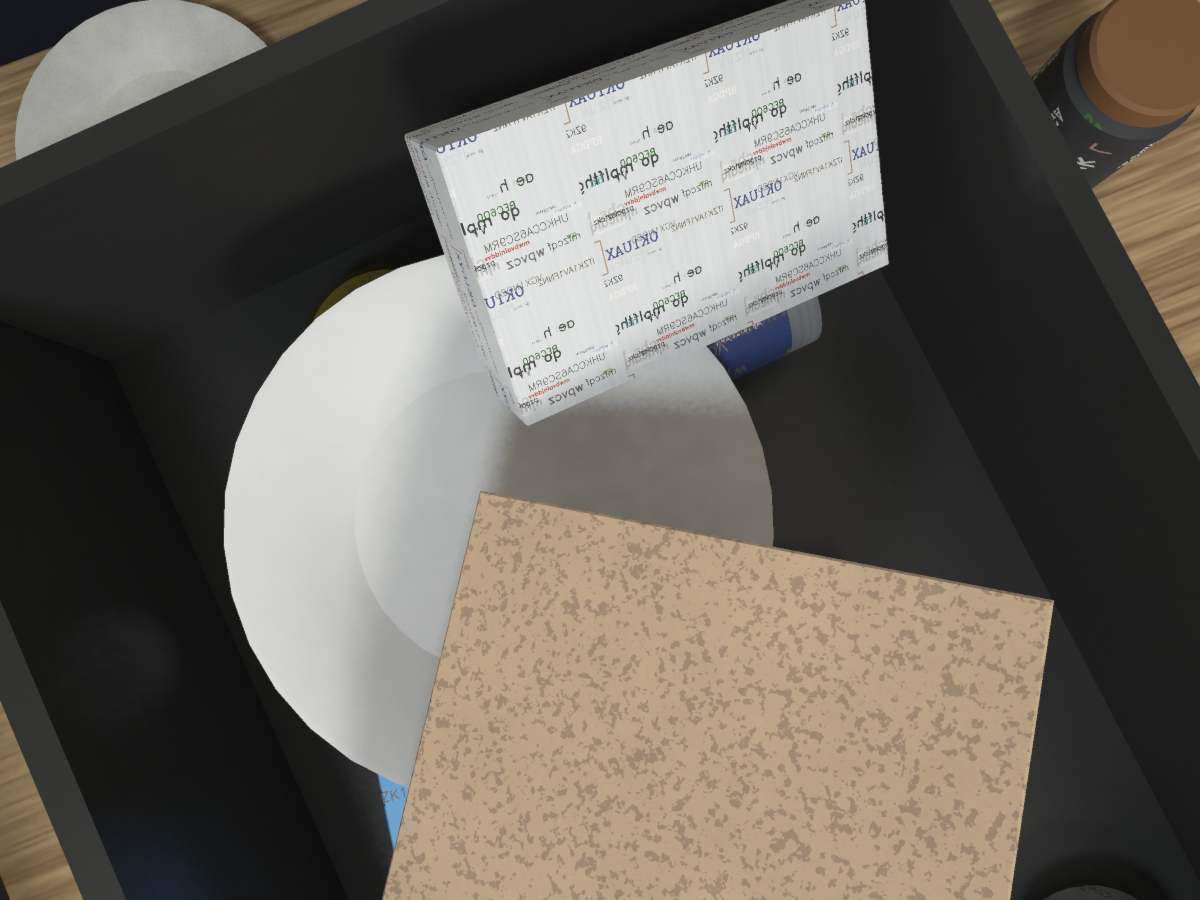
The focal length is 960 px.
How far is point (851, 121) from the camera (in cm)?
35.6
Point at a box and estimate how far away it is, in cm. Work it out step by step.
Position in the image: (659, 200)
Edges: (455, 283), (876, 137)
Size in pixels = √((876 − 455)² + (283 − 137)²) = 446 px
Actual size ≈ 16.8 cm
Distance = focal length × actual size ÷ size in pixels = 960 × 16.8 ÷ 446 = 36.2 cm
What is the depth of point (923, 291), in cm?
45.9
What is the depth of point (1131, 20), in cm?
40.7
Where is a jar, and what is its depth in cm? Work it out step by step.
Position in the image: (1123, 81)
Edges: (1089, 17), (1171, 131)
Size in pixels = √((1171 − 1089)² + (131 − 17)²) = 140 px
Actual size ≈ 6.2 cm
Distance = focal length × actual size ÷ size in pixels = 960 × 6.2 ÷ 140 = 42.5 cm
